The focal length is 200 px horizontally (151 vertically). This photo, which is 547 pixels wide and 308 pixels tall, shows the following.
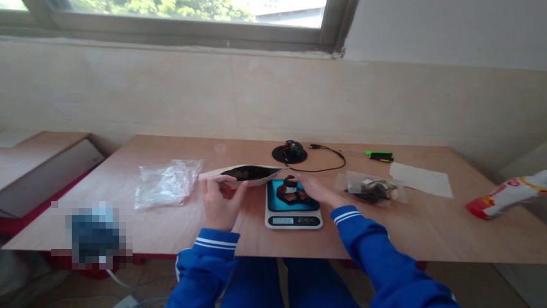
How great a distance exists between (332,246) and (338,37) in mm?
672

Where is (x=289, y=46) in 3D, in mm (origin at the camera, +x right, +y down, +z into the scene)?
(43, -378, 549)

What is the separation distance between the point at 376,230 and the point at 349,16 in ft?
2.084

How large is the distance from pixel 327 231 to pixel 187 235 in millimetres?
313

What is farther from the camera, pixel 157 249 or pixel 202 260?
pixel 157 249

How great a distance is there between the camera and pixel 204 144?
0.745 m

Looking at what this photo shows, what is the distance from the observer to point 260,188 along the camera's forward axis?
0.563 metres

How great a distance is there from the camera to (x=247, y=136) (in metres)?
0.777

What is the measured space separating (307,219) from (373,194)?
0.186 metres

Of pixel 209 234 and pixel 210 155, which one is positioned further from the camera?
pixel 210 155

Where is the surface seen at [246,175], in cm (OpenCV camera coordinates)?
(-7.1, 7.6, 54.0)

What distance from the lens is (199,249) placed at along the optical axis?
31.2cm

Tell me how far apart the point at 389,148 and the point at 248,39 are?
651mm

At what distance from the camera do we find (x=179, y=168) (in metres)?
0.608

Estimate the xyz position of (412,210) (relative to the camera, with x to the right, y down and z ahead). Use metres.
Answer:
(0.367, 0.197, 0.524)

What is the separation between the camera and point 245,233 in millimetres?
458

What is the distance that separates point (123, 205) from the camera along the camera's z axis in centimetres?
51.2

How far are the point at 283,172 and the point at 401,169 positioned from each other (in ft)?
1.307

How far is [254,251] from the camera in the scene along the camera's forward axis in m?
0.419

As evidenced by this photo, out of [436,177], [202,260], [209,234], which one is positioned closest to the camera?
[202,260]

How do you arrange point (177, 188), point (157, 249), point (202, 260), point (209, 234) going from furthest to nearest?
point (177, 188)
point (157, 249)
point (209, 234)
point (202, 260)

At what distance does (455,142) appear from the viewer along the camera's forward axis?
2.448 feet

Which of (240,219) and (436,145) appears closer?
(240,219)
